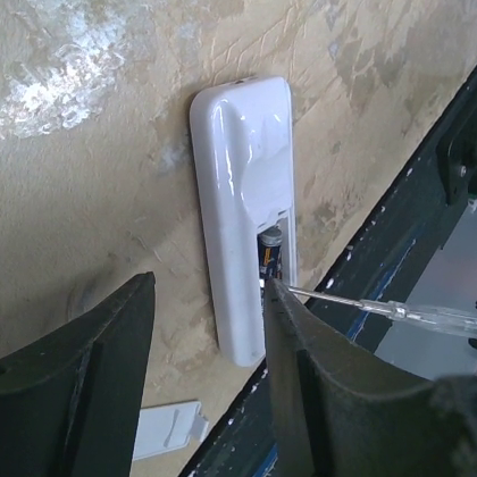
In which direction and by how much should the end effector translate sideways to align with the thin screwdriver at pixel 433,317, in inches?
4.1 inches to the right to line up with the thin screwdriver at pixel 433,317.

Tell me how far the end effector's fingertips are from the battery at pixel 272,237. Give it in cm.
Around 4.9 centimetres, I'd say.

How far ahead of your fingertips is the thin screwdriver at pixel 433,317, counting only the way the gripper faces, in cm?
Still 2.2 centimetres.

